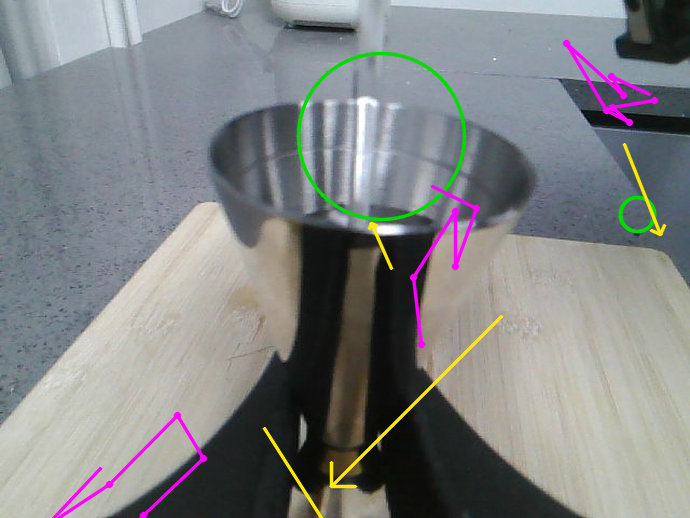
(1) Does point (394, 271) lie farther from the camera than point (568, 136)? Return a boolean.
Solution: False
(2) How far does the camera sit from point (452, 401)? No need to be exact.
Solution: 8 inches
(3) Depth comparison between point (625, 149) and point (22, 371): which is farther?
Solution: Point (625, 149)
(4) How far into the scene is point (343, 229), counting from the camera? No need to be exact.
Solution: 2 inches
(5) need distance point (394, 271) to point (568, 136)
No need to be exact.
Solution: 20 inches
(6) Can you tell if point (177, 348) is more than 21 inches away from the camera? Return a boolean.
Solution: False
